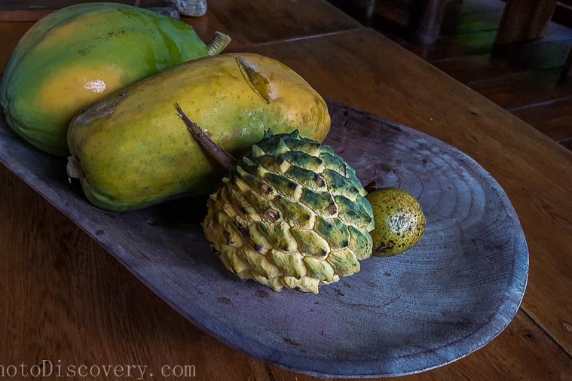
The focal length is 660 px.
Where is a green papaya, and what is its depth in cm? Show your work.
Location: (163, 144)
Edges: (68, 169), (307, 85)
Size in pixels = sqrt((307 - 68)^2 + (169 - 85)^2) = 253 px
Real size: about 22.3 cm
Depth = focal length * real size / size in pixels = 660 * 22.3 / 253 = 58.2 cm
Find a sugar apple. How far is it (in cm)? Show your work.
Location: (291, 215)
Edges: (208, 206), (374, 224)
Size in pixels = sqrt((374 - 208)^2 + (224 - 206)^2) = 167 px
Real size: about 13.2 cm
Depth = focal length * real size / size in pixels = 660 * 13.2 / 167 = 52.2 cm
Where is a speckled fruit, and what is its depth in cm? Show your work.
Location: (395, 221)
Edges: (395, 188), (396, 254)
Size in pixels = sqrt((396 - 395)^2 + (254 - 188)^2) = 66 px
Real size: about 5.8 cm
Depth = focal length * real size / size in pixels = 660 * 5.8 / 66 = 58.0 cm
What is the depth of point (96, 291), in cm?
61.4
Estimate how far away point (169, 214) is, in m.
0.62
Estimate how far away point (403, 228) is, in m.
0.58
